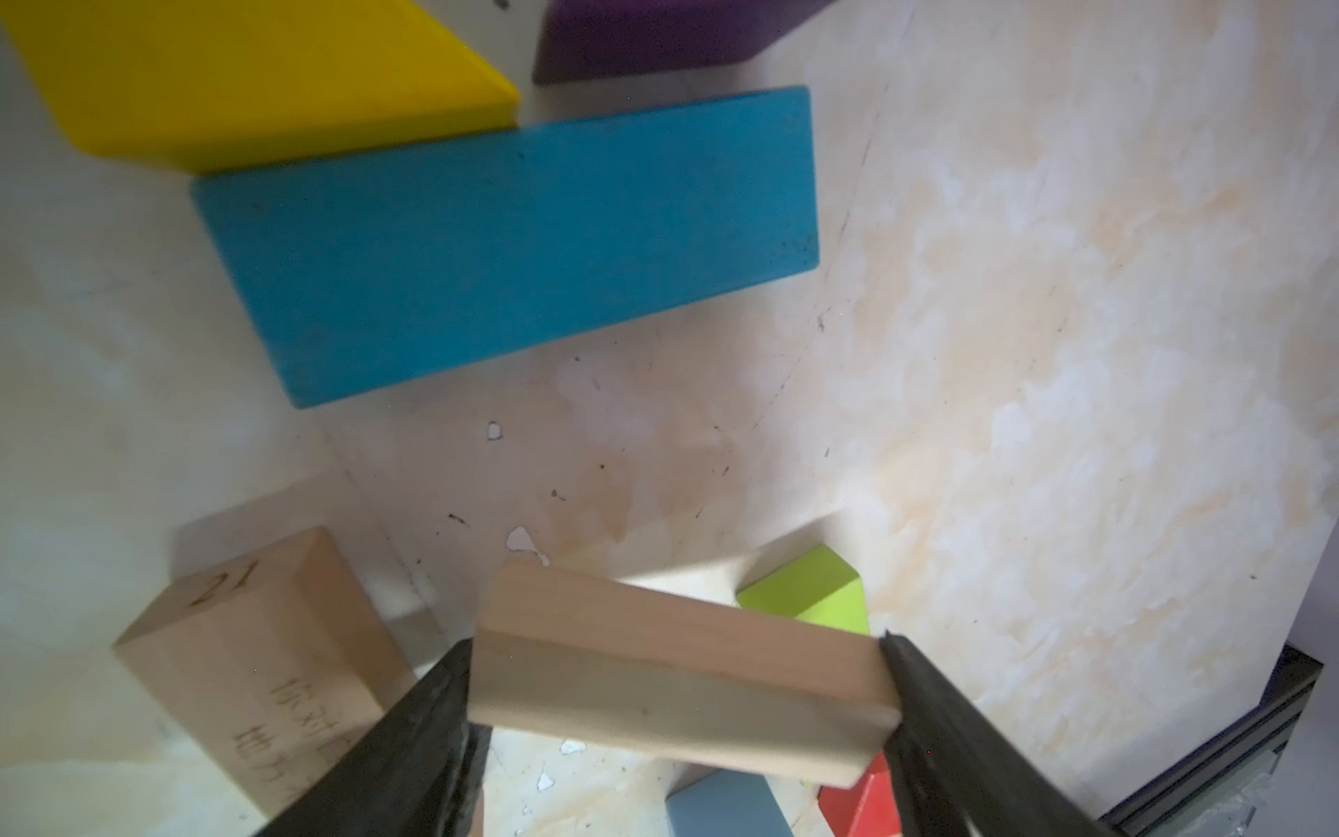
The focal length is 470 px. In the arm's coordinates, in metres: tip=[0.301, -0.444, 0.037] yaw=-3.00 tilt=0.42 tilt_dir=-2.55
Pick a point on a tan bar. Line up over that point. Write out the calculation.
Tan bar: pixel (674, 695)
Going straight down, the gripper lands at: (674, 665)
Gap right in the image ≈ -0.006 m
Gap up in the image ≈ 0.012 m, after correcting for the viewing angle (in raw pixels, the point is below the landing spot)
Image right, in the arm's axes = (cos(yaw), sin(yaw)) = (cos(-3.00), sin(-3.00)) = (-0.990, -0.141)
Image up, in the arm's axes = (-sin(yaw), cos(yaw)) = (0.141, -0.990)
Move = gap right × image right + gap up × image up = -0.006 × (-0.990, -0.141) + 0.012 × (0.141, -0.990) = (0.008, -0.011) m
New position = tip + move = (0.301, -0.444) + (0.008, -0.011) = (0.309, -0.455) m
Distance to move = √(0.008² + (-0.011)²) = 0.014 m
Already lined up (within 0.02 m)? 0.014 < 0.02, so yes
